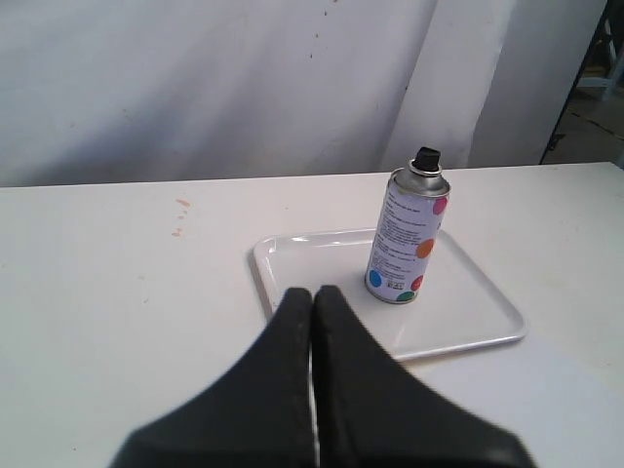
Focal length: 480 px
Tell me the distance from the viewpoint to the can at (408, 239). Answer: 486 mm from the camera.
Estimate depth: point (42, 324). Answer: Roughly 452 mm.
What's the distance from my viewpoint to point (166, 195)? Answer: About 676 mm.
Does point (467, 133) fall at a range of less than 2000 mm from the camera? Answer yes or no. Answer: yes
